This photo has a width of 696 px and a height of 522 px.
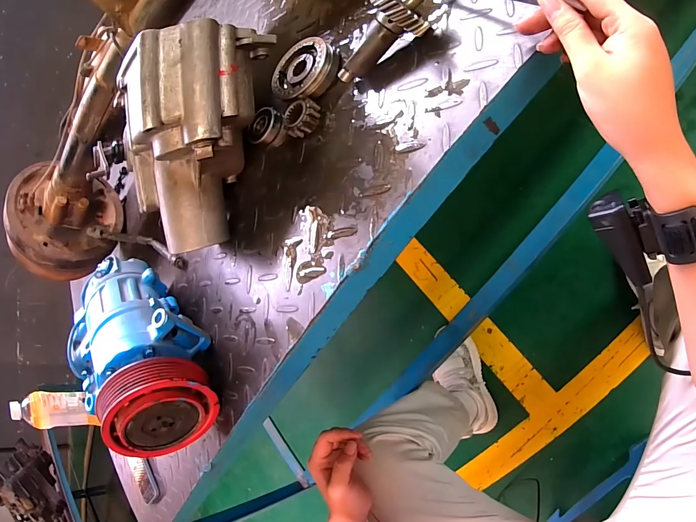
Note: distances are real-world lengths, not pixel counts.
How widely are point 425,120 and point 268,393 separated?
10.39 inches

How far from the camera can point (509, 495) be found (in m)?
0.784

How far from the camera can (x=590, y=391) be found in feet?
2.363

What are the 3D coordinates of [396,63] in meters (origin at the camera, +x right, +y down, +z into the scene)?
(0.033, -0.162, 0.285)

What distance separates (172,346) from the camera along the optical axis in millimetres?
348

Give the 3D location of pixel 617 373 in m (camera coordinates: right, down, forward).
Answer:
(0.599, 0.250, 0.689)

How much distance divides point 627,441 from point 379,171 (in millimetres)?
867

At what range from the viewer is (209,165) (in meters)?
0.335

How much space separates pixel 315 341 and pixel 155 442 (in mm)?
204

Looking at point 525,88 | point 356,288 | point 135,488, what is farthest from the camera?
point 135,488

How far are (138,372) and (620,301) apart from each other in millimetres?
872

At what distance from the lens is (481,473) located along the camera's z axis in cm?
83.9

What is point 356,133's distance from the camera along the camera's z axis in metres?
0.299

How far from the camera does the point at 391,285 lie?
3.600 ft

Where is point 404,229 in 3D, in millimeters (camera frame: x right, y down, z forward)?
(40, -23, 276)

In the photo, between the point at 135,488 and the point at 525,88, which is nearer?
the point at 525,88

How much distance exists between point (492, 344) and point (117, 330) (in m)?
0.811

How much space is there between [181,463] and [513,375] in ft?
2.466

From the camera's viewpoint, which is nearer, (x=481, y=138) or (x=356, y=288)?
(x=481, y=138)

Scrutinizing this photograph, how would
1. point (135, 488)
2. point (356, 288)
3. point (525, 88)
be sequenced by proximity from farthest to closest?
point (135, 488), point (356, 288), point (525, 88)

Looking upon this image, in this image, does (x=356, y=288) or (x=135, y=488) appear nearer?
(x=356, y=288)

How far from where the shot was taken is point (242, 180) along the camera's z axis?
38.6 cm

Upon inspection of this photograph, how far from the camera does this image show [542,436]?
2.532 ft
